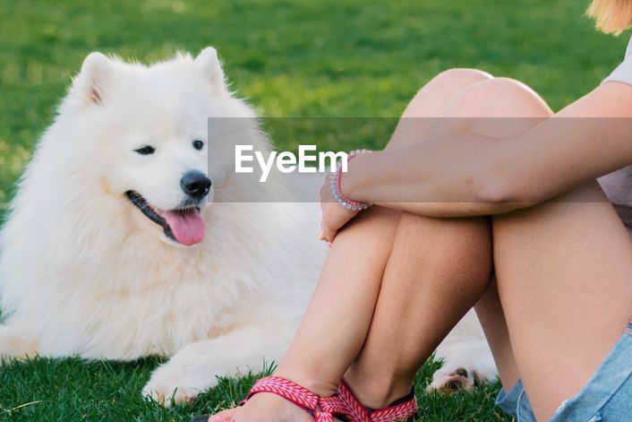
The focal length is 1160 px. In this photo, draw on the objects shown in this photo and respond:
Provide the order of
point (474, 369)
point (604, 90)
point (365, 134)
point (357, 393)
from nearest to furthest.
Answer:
point (604, 90) → point (357, 393) → point (474, 369) → point (365, 134)

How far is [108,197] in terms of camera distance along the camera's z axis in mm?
3794

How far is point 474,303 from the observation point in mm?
2814

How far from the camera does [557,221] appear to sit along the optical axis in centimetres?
256

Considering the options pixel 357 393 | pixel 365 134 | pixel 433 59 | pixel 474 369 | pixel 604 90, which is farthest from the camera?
pixel 433 59

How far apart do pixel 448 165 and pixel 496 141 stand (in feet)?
0.40

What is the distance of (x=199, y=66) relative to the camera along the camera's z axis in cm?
392

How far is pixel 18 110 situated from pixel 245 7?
11.4 ft

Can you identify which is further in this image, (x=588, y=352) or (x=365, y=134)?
(x=365, y=134)

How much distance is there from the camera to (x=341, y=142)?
6.22 m

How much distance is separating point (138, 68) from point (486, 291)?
1.60 meters

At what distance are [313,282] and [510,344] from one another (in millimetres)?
1286

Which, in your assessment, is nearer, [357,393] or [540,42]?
[357,393]

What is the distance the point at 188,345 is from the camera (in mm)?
3706

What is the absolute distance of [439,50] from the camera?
8.63 metres

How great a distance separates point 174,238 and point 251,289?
1.07 feet

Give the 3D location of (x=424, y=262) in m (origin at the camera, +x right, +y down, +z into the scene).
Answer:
(0.25, 0.12, 2.69)

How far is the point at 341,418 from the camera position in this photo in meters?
2.94

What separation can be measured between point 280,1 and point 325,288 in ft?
25.8

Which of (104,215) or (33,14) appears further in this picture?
(33,14)

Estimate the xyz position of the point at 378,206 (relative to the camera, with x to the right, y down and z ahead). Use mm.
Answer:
(149, -11, 2772)

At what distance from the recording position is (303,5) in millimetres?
10208

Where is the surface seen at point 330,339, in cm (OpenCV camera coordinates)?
(4, 31, 282)
